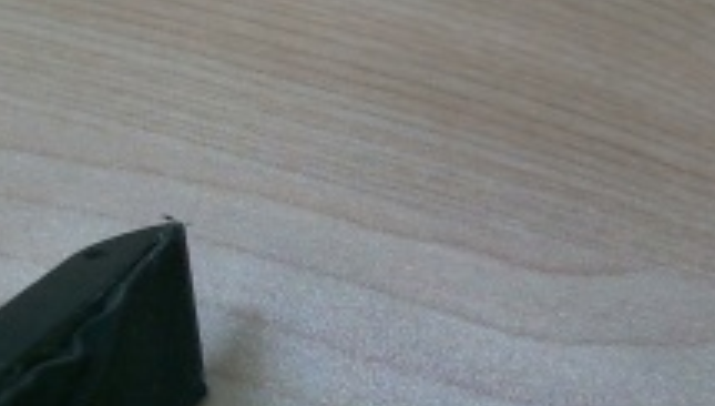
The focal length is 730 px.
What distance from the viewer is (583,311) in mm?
98

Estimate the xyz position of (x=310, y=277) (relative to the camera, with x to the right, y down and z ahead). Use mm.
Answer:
(-6, 11, 107)

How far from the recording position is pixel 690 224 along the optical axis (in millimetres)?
101

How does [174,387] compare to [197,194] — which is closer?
[174,387]

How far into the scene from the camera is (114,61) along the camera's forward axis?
0.425 ft

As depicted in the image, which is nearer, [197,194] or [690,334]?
[690,334]

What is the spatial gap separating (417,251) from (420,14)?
44mm

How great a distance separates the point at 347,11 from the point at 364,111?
21mm

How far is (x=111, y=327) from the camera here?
7.2cm

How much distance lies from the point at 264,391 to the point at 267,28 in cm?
6.2

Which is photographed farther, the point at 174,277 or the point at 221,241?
the point at 221,241

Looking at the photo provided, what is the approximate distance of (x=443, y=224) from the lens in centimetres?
10.8

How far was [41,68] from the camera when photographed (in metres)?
0.131

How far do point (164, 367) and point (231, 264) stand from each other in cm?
3.0

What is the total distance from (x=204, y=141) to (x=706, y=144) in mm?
79

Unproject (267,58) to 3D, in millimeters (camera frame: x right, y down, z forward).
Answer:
(-14, -24, 126)

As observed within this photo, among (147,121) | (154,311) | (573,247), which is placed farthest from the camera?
(147,121)

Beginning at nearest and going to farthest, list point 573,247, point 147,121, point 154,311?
point 154,311, point 573,247, point 147,121

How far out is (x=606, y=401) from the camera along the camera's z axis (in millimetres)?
92

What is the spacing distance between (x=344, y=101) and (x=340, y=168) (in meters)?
0.012

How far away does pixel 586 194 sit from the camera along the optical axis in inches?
4.17

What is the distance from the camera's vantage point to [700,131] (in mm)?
108

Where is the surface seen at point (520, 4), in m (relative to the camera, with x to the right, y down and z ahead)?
(0.029, -0.035, 0.124)
